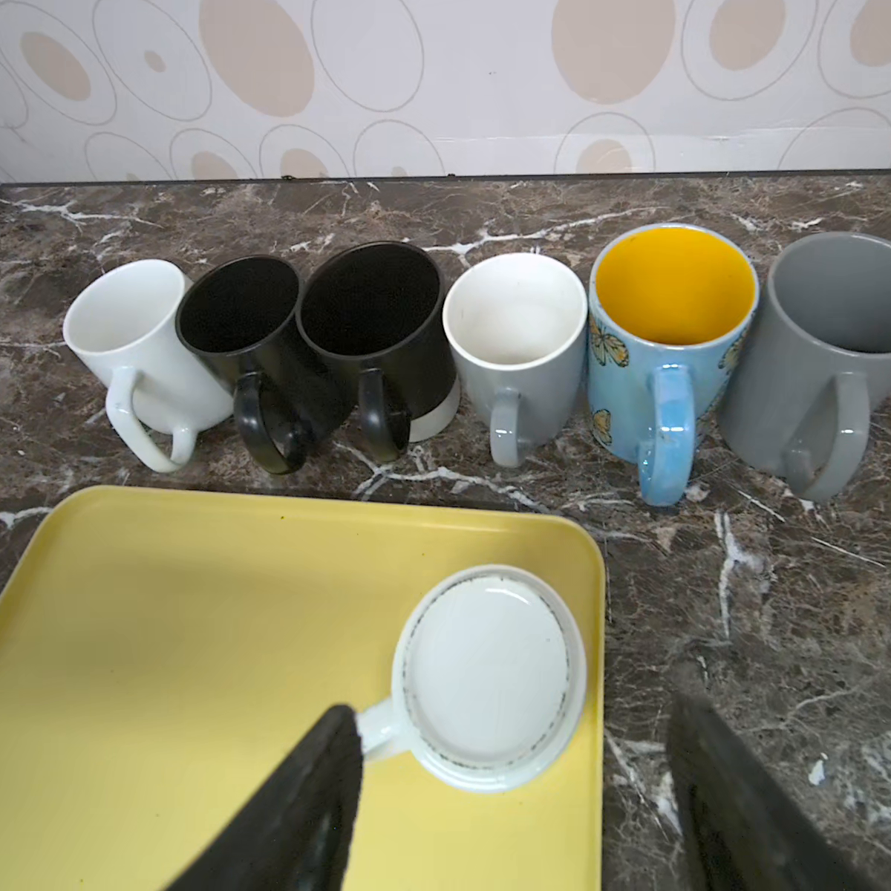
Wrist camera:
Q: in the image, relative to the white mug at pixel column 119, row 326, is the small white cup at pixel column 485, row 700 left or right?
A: Right
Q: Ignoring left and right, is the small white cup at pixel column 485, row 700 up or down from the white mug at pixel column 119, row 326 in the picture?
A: Down
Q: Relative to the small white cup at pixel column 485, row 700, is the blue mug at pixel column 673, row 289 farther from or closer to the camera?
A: Farther
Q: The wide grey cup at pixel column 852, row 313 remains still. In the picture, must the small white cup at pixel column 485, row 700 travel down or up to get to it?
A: Up
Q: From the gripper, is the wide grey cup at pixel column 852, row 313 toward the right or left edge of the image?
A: Right
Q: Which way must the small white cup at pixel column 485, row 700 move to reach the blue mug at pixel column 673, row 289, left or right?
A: Right
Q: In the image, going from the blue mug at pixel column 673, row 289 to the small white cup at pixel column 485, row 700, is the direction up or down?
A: Down
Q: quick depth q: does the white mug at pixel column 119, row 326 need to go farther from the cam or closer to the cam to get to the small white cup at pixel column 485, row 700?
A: Closer
